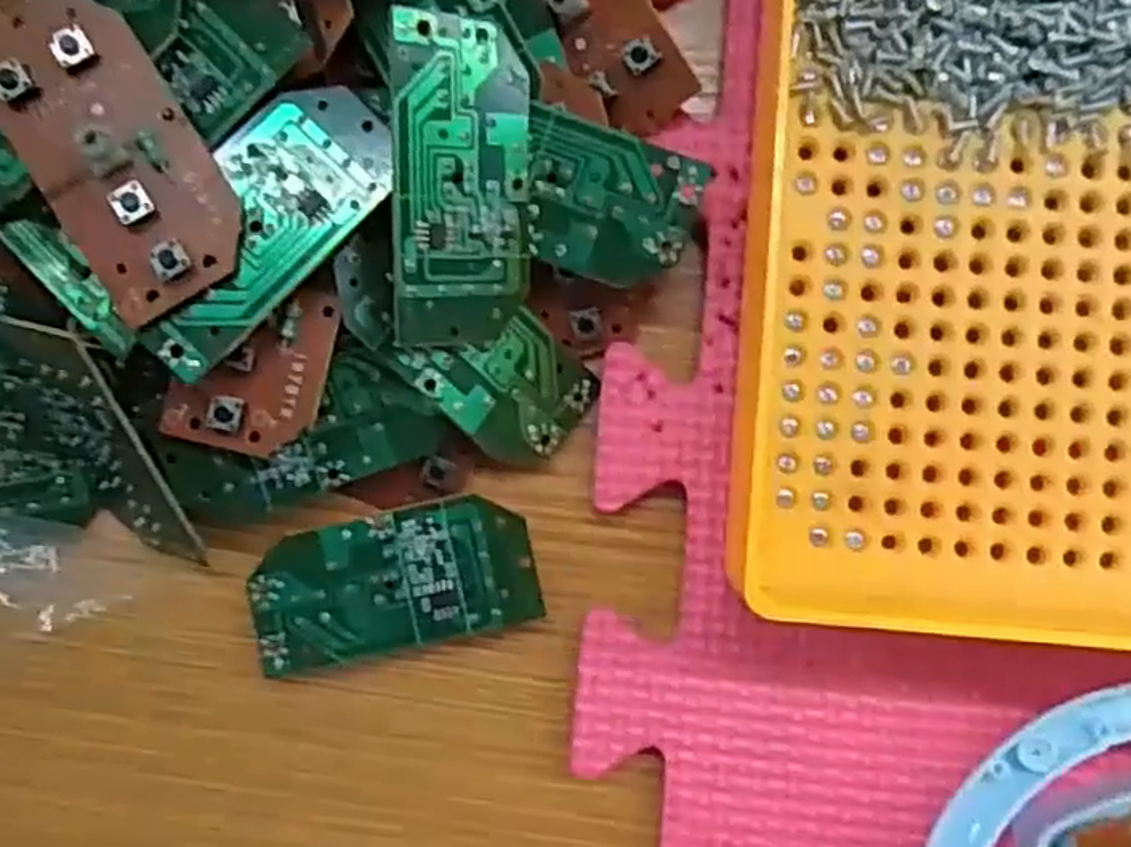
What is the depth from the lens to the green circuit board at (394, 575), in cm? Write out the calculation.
Edges: (249, 613), (532, 551)
Real size across the line of sight ≈ 6.1 cm
Size in pixels = √((532 − 249)² + (613 − 551)²) = 290 px
Focal length ≈ 1000 px
Distance = focal length × real size / size in pixels = 1000 × 6.1 / 290 = 21.0 cm
